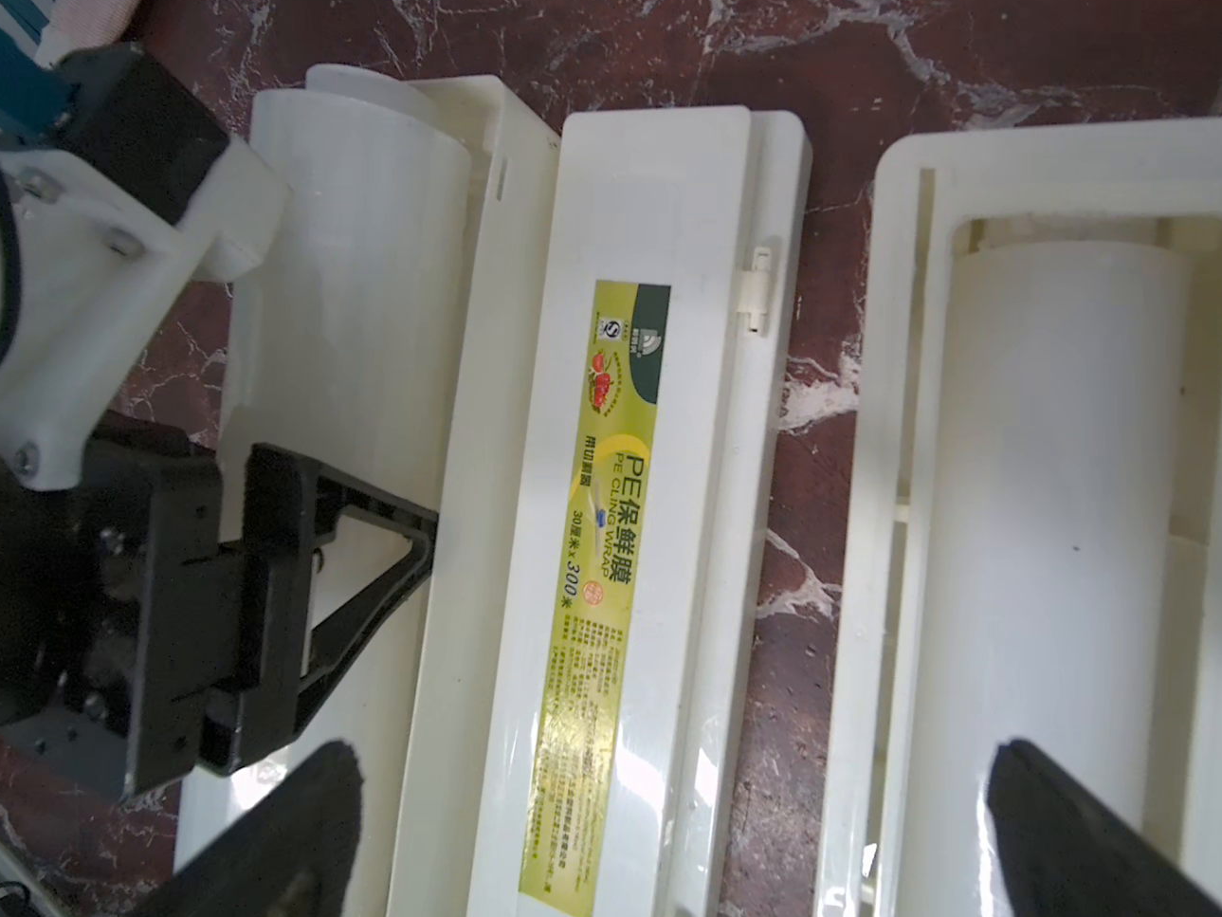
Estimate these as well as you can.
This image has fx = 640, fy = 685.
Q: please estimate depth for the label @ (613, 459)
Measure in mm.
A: 228
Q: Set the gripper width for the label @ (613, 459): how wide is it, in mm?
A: 29
